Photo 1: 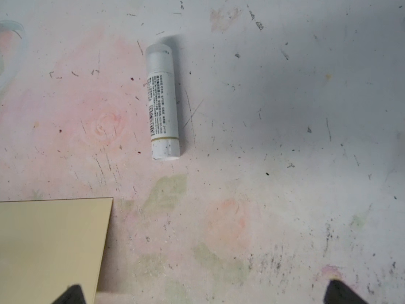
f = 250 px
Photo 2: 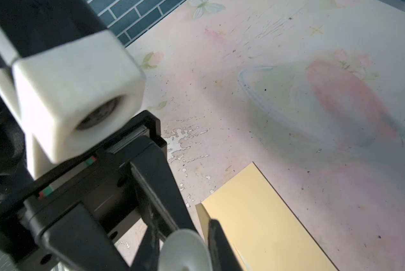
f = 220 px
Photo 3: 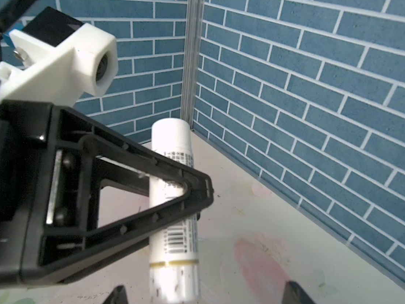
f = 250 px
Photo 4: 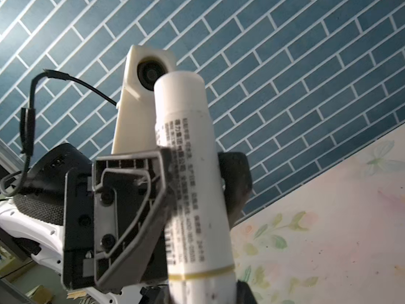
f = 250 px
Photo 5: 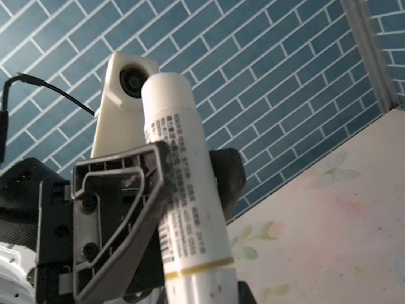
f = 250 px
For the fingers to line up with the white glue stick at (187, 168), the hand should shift 0.4 cm to the left.
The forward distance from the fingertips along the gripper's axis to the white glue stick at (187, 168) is 1.7 cm.
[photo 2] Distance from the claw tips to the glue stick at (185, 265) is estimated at 1.5 cm.
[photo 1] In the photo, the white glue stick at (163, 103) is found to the left of the gripper.
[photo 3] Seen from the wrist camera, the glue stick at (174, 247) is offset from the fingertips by 1.2 cm to the left.
